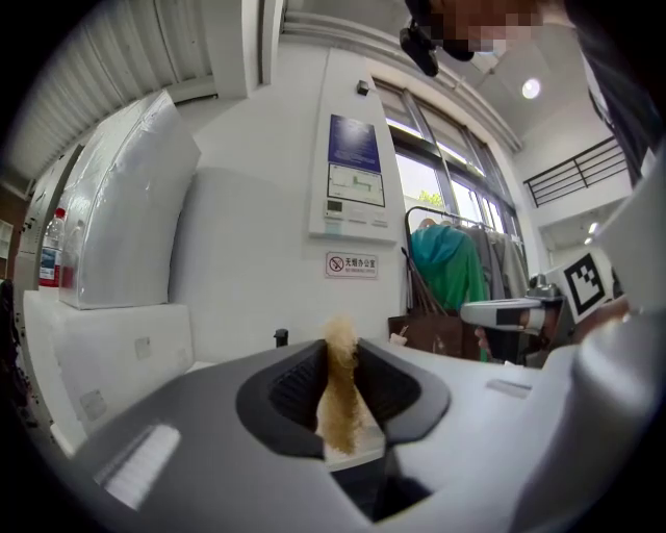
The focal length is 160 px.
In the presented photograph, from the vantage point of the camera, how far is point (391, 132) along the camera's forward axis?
1.279 m

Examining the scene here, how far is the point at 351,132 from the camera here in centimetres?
79.2

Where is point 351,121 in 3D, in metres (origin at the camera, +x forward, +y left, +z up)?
(0.818, -0.105, 0.939)

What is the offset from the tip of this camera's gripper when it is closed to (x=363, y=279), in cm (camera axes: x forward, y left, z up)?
(58.7, -12.1, -1.9)

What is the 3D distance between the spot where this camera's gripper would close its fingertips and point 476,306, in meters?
0.158

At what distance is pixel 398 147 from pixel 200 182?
67.84 inches

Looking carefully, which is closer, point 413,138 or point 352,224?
point 352,224

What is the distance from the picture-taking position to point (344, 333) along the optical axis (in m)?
0.103

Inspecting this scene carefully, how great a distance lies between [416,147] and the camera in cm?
135.6

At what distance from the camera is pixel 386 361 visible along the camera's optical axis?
2.85 inches

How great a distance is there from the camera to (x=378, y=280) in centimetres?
71.3

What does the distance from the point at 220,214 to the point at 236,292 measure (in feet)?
1.117

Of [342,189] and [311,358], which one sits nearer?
[311,358]

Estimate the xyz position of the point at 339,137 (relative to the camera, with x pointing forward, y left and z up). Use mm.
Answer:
(763, -26, 728)

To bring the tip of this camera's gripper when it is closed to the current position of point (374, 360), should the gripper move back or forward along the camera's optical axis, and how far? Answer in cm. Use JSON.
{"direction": "back", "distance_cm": 2.7}

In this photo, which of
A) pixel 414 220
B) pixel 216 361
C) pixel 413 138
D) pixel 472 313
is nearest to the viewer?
pixel 472 313

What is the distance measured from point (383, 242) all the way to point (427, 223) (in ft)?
0.977

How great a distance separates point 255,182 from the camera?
0.631m

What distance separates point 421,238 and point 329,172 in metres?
0.577

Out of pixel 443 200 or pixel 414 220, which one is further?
pixel 443 200

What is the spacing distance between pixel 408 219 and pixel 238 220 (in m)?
0.809

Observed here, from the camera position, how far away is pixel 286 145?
69.9 cm

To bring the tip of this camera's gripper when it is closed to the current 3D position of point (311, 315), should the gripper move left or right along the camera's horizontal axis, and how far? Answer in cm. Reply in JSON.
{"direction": "left", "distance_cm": 10.4}

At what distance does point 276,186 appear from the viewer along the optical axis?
652mm

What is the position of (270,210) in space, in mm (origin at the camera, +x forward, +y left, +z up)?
(630, 282, 229)

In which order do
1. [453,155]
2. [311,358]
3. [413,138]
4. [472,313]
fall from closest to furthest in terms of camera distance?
1. [311,358]
2. [472,313]
3. [413,138]
4. [453,155]

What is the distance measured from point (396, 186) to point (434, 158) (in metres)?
1.307
